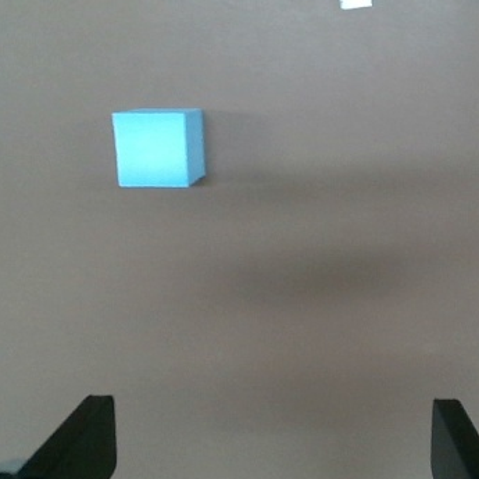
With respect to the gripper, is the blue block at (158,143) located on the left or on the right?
Easy: left.

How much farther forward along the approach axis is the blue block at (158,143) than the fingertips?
27.9 centimeters from the fingertips.

